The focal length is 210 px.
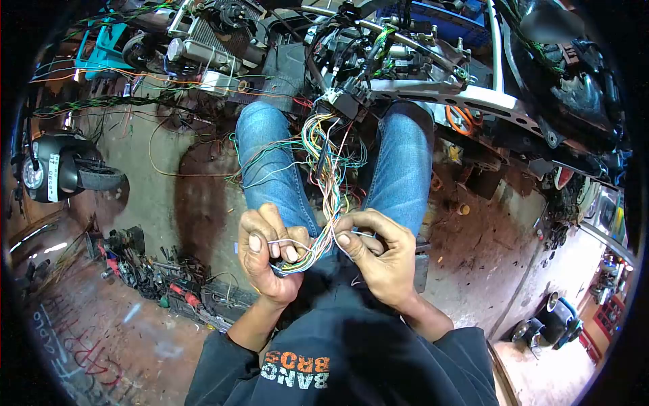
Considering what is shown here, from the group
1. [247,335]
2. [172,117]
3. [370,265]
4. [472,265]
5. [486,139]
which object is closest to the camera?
[370,265]

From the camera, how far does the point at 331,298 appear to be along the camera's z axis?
1.315 feet

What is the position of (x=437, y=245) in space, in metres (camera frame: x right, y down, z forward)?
(0.563, 0.205, 0.914)

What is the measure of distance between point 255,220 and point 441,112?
0.488 meters

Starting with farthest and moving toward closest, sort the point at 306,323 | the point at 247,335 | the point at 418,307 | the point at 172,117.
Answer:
1. the point at 172,117
2. the point at 306,323
3. the point at 247,335
4. the point at 418,307

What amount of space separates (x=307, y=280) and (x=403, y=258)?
257 millimetres

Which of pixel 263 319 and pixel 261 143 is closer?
pixel 263 319

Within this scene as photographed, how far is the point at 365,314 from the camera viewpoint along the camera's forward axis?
0.318 metres

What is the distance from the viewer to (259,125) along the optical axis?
0.352m

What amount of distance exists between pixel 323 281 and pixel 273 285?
0.777ft

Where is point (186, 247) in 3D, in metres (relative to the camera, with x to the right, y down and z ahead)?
(-0.814, 0.254, 1.003)

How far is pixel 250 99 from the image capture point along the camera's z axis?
0.592 m

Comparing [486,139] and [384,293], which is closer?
[384,293]

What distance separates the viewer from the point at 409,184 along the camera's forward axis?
1.195ft

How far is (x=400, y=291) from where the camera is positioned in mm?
220

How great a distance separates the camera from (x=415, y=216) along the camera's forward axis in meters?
0.388

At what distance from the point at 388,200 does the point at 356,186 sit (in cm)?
41.5

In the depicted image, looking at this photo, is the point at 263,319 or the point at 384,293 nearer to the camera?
the point at 384,293

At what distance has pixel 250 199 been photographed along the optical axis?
1.317ft

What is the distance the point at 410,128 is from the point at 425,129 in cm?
3.4

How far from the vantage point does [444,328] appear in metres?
0.301

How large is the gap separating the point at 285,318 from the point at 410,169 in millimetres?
417

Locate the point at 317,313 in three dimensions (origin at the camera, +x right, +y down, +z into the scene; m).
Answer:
(-0.012, 0.192, 0.331)
